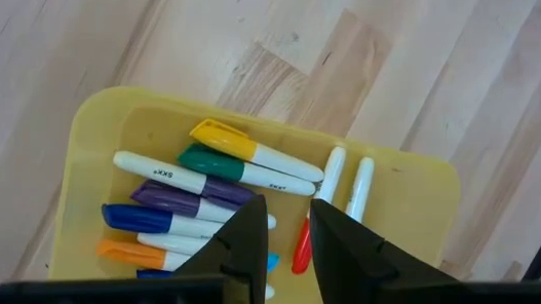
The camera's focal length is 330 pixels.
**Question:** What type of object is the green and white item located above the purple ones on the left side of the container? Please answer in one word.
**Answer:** Marker

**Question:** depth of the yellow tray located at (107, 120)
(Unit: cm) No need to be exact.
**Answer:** 18 cm

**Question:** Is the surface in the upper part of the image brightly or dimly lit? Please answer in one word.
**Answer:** Brightly

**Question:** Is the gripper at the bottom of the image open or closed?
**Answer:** The gripper appears to be open, with a gap between its two fingers.

